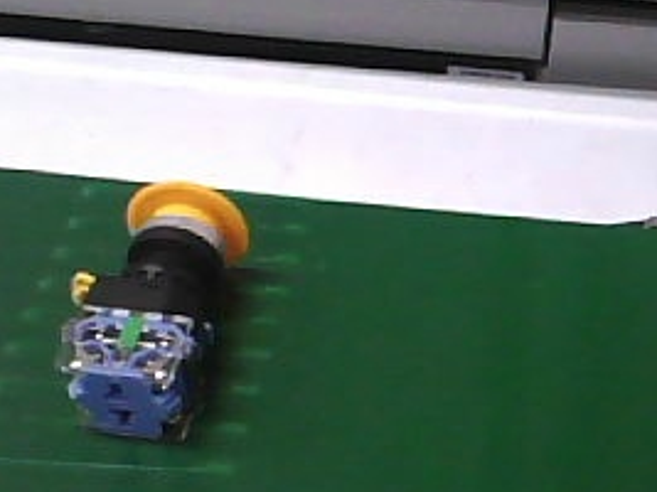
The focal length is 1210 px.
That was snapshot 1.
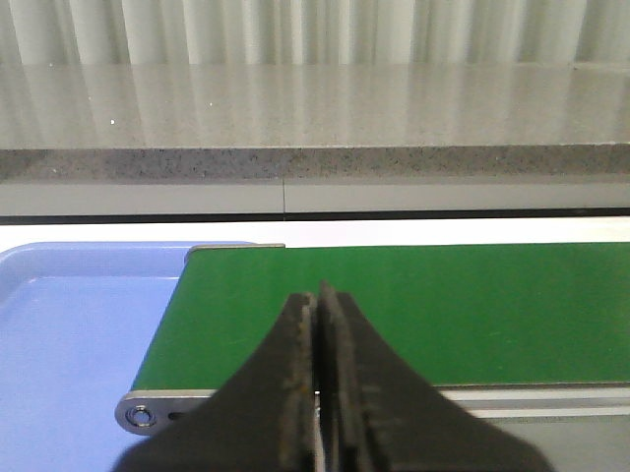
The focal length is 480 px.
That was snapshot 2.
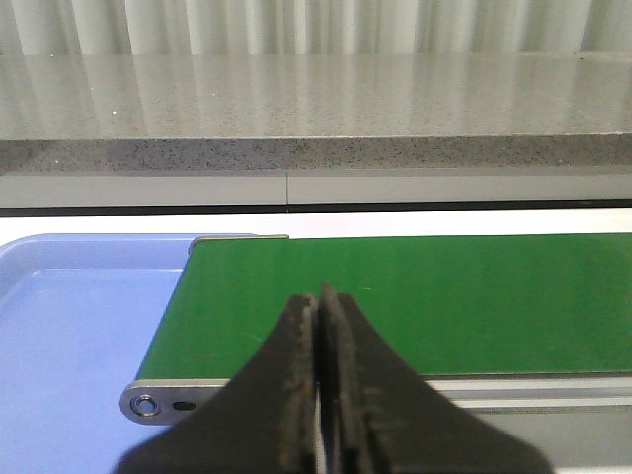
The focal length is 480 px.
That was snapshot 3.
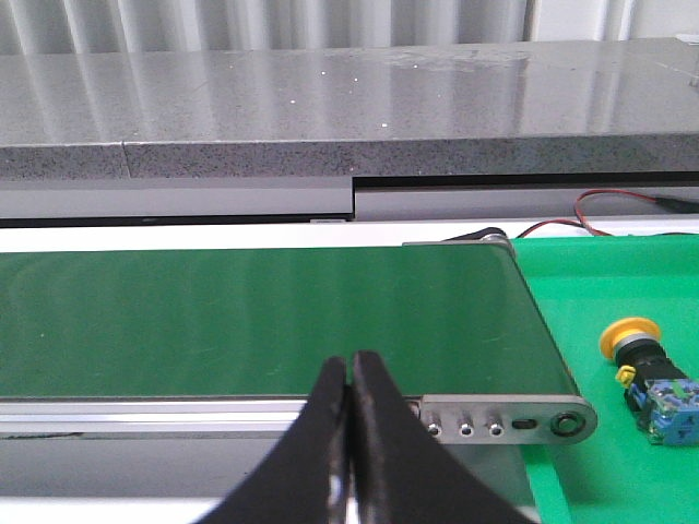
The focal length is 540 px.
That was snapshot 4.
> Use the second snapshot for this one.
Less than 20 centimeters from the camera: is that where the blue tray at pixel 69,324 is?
No.
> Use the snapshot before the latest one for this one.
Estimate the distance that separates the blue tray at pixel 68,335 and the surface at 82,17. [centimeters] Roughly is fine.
81 centimeters.
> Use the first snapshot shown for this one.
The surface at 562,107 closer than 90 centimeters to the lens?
Yes.
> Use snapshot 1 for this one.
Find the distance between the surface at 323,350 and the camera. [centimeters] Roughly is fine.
37 centimeters.
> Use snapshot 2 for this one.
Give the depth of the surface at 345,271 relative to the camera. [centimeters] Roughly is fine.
36 centimeters.
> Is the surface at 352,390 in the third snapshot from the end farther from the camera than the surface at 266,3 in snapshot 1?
No.
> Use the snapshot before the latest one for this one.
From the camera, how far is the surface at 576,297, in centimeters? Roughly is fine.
31 centimeters.
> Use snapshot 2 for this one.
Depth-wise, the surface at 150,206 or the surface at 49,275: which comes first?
The surface at 49,275.
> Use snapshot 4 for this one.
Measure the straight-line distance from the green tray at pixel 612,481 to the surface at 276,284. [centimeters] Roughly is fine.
22 centimeters.
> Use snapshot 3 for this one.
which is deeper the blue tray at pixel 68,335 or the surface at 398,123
The surface at 398,123.
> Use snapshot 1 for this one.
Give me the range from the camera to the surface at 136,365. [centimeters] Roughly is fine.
33 centimeters.
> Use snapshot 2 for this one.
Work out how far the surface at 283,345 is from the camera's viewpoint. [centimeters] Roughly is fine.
9 centimeters.
